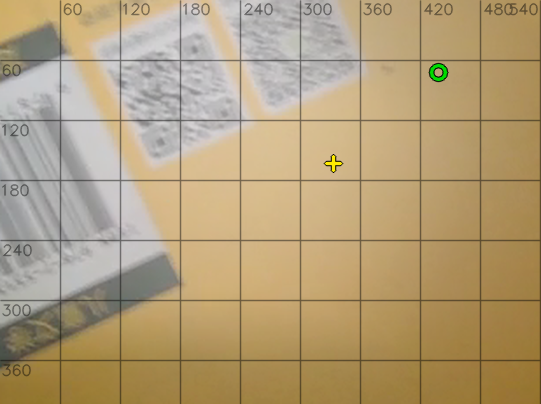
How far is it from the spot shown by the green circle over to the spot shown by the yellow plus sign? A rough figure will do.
2 centimetres
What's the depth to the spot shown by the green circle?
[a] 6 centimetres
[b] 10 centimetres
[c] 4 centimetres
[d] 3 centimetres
[b]
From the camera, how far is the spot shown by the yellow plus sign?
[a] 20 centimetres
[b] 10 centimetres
[b]
